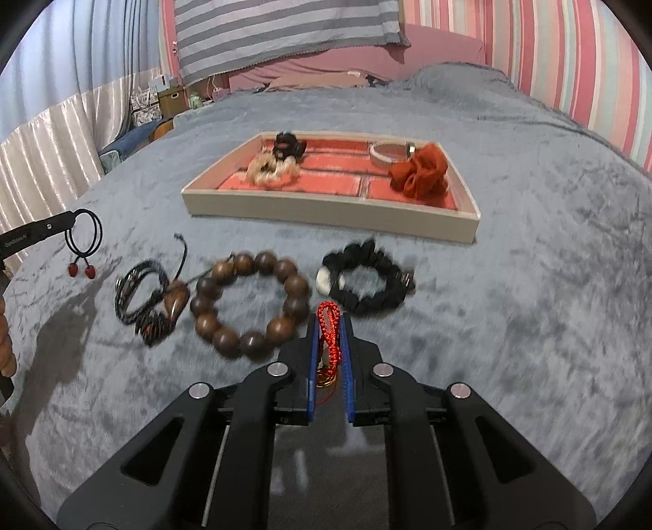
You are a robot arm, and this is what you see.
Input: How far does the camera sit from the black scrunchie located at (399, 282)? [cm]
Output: About 18.4 centimetres.
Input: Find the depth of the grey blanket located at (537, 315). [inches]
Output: About 6.1 inches.
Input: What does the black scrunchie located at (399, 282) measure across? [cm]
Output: About 5.6 centimetres.
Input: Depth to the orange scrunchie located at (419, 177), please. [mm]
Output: About 262 millimetres.
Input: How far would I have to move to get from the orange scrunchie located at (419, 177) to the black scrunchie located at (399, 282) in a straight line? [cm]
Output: About 14.4 centimetres.
